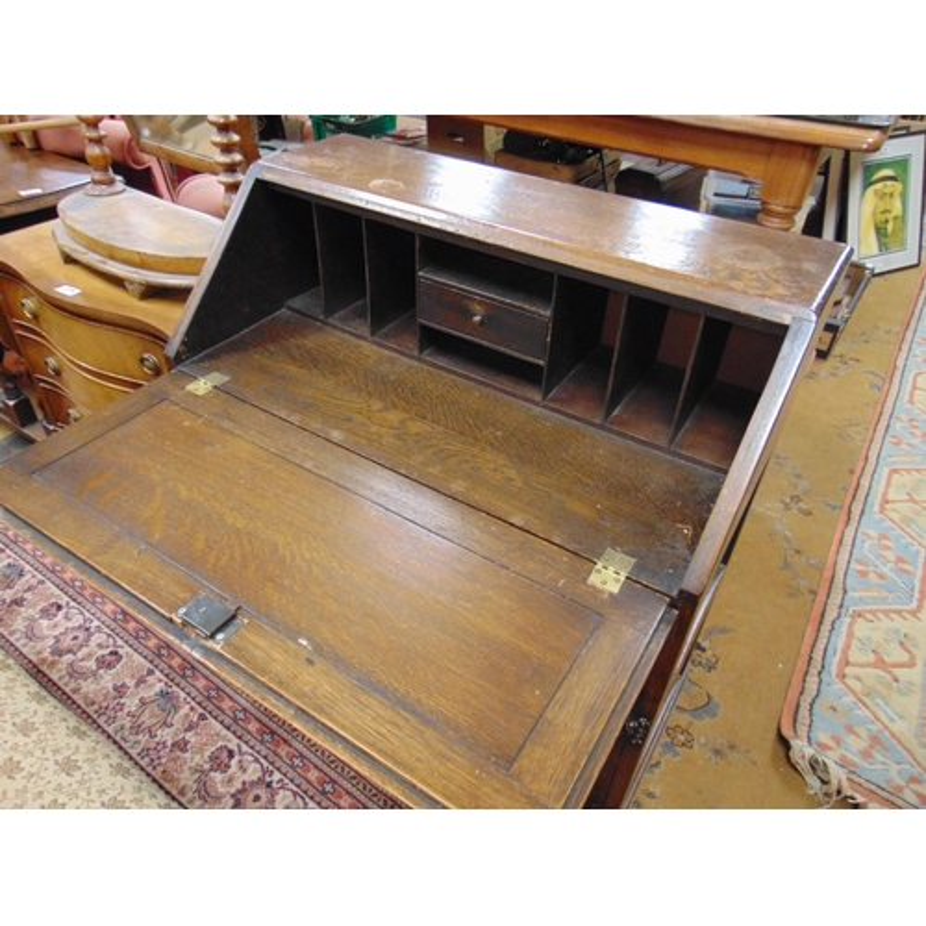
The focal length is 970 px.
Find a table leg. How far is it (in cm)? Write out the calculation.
Location: (786, 182)
Endpoints: (771, 226), (799, 145)
Size in the image = sqrt((799 - 771)**2 + (226 - 145)**2) = 86 px
Actual size ~ 18.9 cm
Distance from the camera = focal length * actual size / size in the image = 970 * 18.9 / 86 = 213.2 cm
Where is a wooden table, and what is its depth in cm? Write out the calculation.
Location: (688, 145)
Endpoints: (428, 123), (876, 149)
Size in the image = sqrt((876 - 428)**2 + (149 - 123)**2) = 449 px
Actual size ~ 100.1 cm
Distance from the camera = focal length * actual size / size in the image = 970 * 100.1 / 449 = 216.3 cm
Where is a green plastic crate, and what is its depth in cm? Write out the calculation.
Location: (350, 126)
Endpoints: (312, 126), (395, 125)
Size in the image = sqrt((395 - 312)**2 + (126 - 125)**2) = 83 px
Actual size ~ 35.9 cm
Distance from the camera = focal length * actual size / size in the image = 970 * 35.9 / 83 = 419.6 cm
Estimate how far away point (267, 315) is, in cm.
197.8
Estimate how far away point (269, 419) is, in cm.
174.5
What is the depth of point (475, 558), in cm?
151.9
